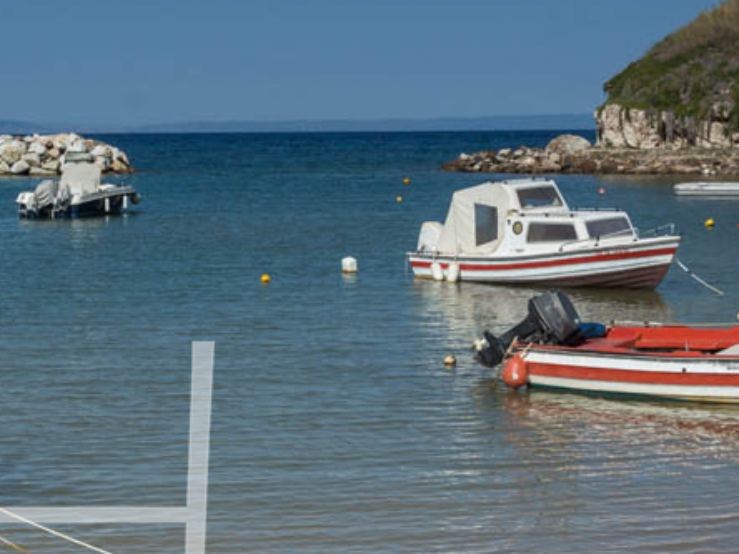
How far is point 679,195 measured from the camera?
224ft

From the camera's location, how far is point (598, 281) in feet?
107

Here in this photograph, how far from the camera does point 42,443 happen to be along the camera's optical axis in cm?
1683

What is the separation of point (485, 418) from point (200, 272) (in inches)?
802

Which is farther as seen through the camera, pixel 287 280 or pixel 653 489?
pixel 287 280

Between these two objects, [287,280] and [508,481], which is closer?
[508,481]

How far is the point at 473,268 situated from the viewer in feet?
110

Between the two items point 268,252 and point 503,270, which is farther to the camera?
point 268,252

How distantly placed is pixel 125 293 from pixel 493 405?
1560cm

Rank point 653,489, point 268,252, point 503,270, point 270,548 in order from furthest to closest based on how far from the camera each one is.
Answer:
point 268,252 > point 503,270 > point 653,489 > point 270,548

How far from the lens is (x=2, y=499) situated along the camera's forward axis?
1414 cm

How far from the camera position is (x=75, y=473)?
15.4 meters

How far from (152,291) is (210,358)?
1030 centimetres

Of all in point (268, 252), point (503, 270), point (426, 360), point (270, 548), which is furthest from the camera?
point (268, 252)

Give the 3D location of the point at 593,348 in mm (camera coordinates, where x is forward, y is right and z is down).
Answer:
(20135, 3338, 1085)

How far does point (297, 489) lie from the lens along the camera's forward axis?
14.8 metres

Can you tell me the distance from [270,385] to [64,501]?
702cm

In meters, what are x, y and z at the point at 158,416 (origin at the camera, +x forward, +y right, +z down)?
(18.51, -3.02, 2.01)

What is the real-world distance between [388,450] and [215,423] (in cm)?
276

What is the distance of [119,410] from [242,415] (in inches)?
72.7

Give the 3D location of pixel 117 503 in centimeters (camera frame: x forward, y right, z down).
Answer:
(1419, -278, 251)

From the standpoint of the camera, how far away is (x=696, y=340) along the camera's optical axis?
69.3 feet

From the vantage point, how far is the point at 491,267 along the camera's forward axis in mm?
33215
